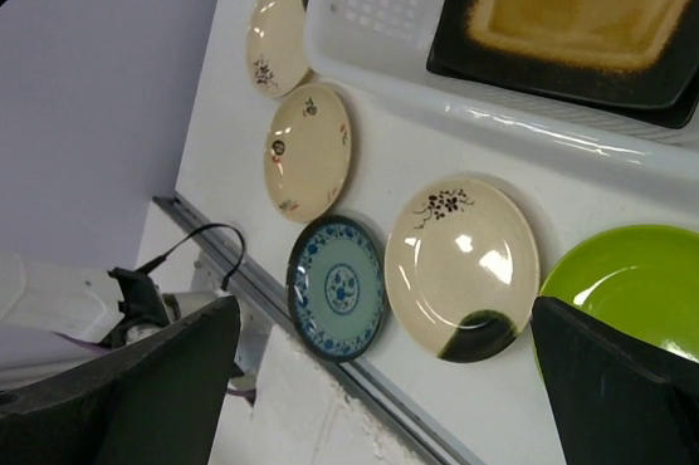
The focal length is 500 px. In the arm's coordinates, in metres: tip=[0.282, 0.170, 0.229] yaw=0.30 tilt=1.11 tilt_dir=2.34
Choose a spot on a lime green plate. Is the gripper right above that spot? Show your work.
Lime green plate: pixel (666, 285)
Spot straight below the gripper: (629, 290)
Error right in the picture ≈ 0.023 m
Error up in the picture ≈ 0.003 m
Picture right, in the arm's axes = (cos(yaw), sin(yaw)) = (cos(0.30), sin(0.30)) = (0.955, 0.296)
Picture up, in the arm's axes = (-sin(yaw), cos(yaw)) = (-0.296, 0.955)
Move = error right × picture right + error up × picture up = 0.023 × (0.955, 0.296) + 0.003 × (-0.296, 0.955) = (0.021, 0.010) m
Target = tip + move = (0.282, 0.170) + (0.021, 0.010) = (0.303, 0.180) m
Length of the move = √(0.021² + 0.010²) = 0.023 m
Lined up (within 0.02 m)? 0.023 ≥ 0.02, so no
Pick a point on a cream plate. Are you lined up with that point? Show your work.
Cream plate: pixel (463, 264)
Spot straight below the gripper: (629, 290)
Error right in the picture ≈ -0.131 m
Error up in the picture ≈ 0.020 m
Picture right, in the arm's axes = (cos(yaw), sin(yaw)) = (cos(0.30), sin(0.30)) = (0.955, 0.296)
Picture up, in the arm's axes = (-sin(yaw), cos(yaw)) = (-0.296, 0.955)
Move = error right × picture right + error up × picture up = -0.131 × (0.955, 0.296) + 0.020 × (-0.296, 0.955) = (-0.131, -0.020) m
Target = tip + move = (0.282, 0.170) + (-0.131, -0.020) = (0.151, 0.150) m
Length of the move = √((-0.131)² + (-0.020)²) = 0.133 m
Lined up (within 0.02 m)? 0.133 ≥ 0.02, so no
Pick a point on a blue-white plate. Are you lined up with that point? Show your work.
Blue-white plate: pixel (335, 277)
Spot straight below the gripper: (629, 290)
Error right in the picture ≈ -0.289 m
Error up in the picture ≈ 0.010 m
Picture right, in the arm's axes = (cos(yaw), sin(yaw)) = (cos(0.30), sin(0.30)) = (0.955, 0.296)
Picture up, in the arm's axes = (-sin(yaw), cos(yaw)) = (-0.296, 0.955)
Move = error right × picture right + error up × picture up = -0.289 × (0.955, 0.296) + 0.010 × (-0.296, 0.955) = (-0.279, -0.076) m
Target = tip + move = (0.282, 0.170) + (-0.279, -0.076) = (0.003, 0.094) m
Length of the move = √((-0.279)² + (-0.076)²) = 0.289 m
Lined up (within 0.02 m)? 0.289 ≥ 0.02, so no
